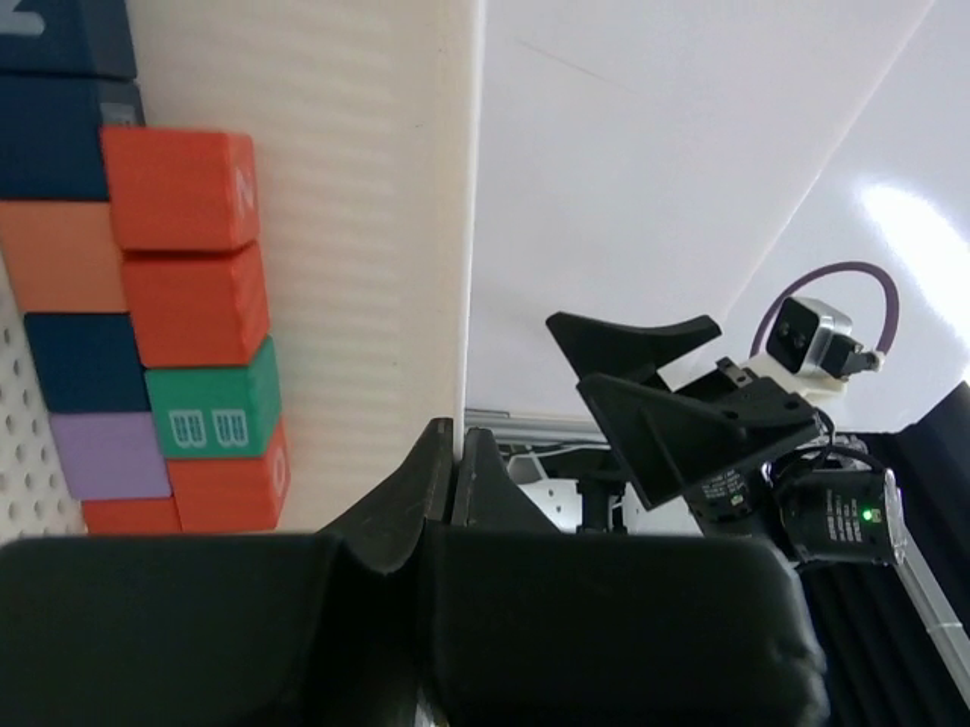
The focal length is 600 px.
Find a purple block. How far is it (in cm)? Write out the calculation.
Location: (109, 453)
Endpoints: (59, 458), (161, 454)
Apparent span = sqrt((161 - 59)^2 + (458 - 454)^2) = 102 px
Real span: about 3.5 cm
Depth = focal length * real span / apparent span = 600 * 3.5 / 102 = 20.6 cm
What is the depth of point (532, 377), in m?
0.847
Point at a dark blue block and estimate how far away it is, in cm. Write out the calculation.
Location: (85, 355)
Endpoints: (35, 364), (138, 361)
Apparent span = sqrt((138 - 35)^2 + (364 - 361)^2) = 103 px
Real span: about 3.3 cm
Depth = focal length * real span / apparent span = 600 * 3.3 / 103 = 19.2 cm
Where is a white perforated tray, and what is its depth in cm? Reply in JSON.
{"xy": [38, 506], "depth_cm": 20.1}
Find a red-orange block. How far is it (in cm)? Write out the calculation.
Location: (179, 185)
Endpoints: (109, 188), (255, 188)
Apparent span = 255 - 109 = 146 px
Real span: about 4.2 cm
Depth = focal length * real span / apparent span = 600 * 4.2 / 146 = 17.3 cm
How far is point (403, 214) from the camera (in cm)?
19.2
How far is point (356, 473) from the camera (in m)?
0.231
